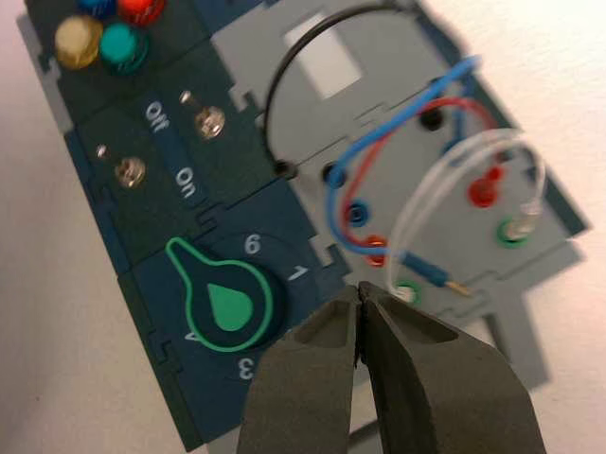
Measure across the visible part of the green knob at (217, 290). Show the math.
Actual size ≈ 3.9 cm
Edges: (185, 301), (265, 276)
Size in the image = √((265 - 185)² + (301 - 276)²) = 84 px
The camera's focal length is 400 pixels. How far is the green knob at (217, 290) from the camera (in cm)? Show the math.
Distance = focal length · actual size / size in the image = 400 · 3.9 / 84 = 18.6 cm
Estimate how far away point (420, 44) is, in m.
0.204
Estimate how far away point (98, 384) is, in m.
0.298
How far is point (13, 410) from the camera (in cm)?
31.1
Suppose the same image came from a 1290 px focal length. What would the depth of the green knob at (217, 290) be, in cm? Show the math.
Distance = focal length · actual size / size in the image = 1290 · 3.9 / 84 = 59.9 cm
